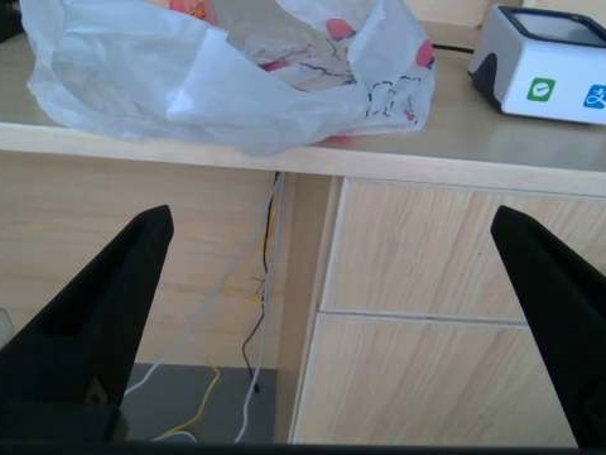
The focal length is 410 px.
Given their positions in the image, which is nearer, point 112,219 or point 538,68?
point 538,68

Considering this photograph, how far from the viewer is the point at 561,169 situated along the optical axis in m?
0.282

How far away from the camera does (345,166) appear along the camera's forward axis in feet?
0.926

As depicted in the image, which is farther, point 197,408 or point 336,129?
point 197,408

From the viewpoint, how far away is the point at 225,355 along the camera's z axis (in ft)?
3.602

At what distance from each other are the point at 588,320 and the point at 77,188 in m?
0.863

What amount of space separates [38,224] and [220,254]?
0.378 metres

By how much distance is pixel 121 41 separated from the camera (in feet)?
0.792

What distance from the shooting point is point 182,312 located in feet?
3.264

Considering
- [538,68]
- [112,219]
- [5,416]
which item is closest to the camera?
[5,416]

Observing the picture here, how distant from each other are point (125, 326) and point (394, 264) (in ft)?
0.915

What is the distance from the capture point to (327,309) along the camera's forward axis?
386 millimetres

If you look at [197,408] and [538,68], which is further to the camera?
[197,408]

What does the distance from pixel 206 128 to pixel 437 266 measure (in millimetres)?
221

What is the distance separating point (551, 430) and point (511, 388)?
124 millimetres

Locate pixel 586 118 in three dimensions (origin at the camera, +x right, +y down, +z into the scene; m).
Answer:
(0.234, -0.091, 0.337)

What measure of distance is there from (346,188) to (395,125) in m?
0.056

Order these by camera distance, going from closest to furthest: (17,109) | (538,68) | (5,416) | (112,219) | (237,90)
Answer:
(5,416), (237,90), (17,109), (538,68), (112,219)

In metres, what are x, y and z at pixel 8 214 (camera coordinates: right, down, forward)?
(-0.604, -0.027, 0.822)

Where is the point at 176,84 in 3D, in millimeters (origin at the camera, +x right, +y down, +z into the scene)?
(-74, -82, 234)

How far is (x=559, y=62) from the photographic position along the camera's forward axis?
1.040ft

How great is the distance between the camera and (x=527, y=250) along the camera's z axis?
0.111 meters

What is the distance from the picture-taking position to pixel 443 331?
0.407 meters
